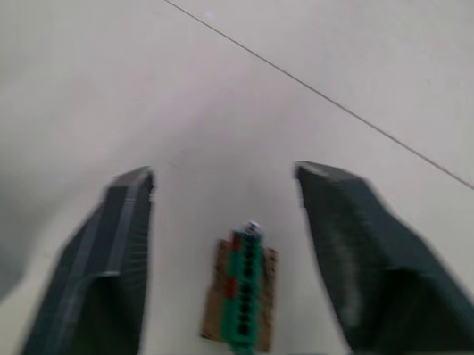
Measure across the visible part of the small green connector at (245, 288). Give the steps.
Real span ≈ 1.4 cm
Edges: (226, 286), (260, 290)
Span in the image = sqrt((260 - 226)^2 + (290 - 286)^2) = 34 px
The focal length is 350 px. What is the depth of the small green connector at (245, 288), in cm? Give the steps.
Depth = focal length * real span / span in the image = 350 * 1.4 / 34 = 14.4 cm
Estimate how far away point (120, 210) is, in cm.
7.4
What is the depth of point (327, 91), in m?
0.21
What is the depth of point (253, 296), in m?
0.14
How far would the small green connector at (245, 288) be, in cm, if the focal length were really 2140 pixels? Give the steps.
Depth = focal length * real span / span in the image = 2140 * 1.4 / 34 = 88.1 cm
